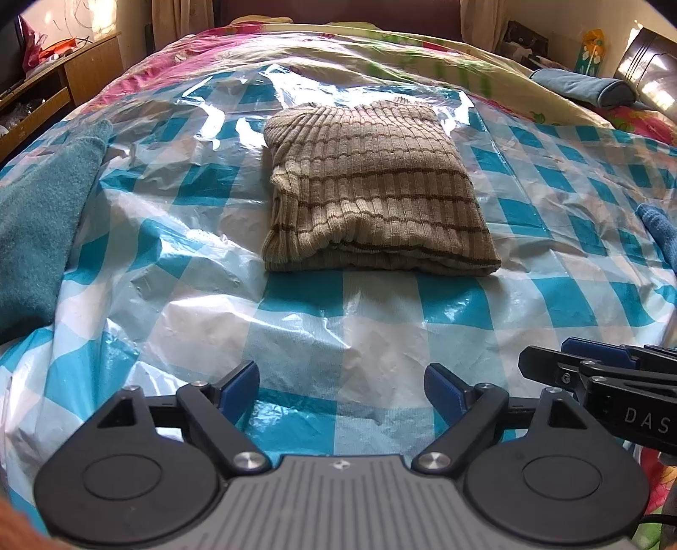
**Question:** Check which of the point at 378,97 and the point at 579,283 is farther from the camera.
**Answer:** point at 378,97

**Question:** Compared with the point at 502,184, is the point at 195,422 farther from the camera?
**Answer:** Nope.

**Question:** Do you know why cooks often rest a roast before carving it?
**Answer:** To help it keep its juices

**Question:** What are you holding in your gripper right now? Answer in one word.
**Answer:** Nothing

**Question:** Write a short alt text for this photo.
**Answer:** A folded brown knit garment lies on a checked plastic sheet in front of an open robot gripper.

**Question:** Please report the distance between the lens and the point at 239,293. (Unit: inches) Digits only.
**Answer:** 7.9

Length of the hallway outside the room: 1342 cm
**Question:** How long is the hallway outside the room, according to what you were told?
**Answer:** The hallway outside the room is 1342 cm long.

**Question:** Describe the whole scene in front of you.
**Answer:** A shiny blue-and-white checked plastic sheet is spread over a bed, with a folded brown ribbed knit item lying on it. Blue cloths are at the sides, and colourful bedding shows at the far end. My black gripper is open in the foreground, and part of another black device is visible on the right.

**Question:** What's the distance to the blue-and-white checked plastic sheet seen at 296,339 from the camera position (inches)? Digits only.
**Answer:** 6.9

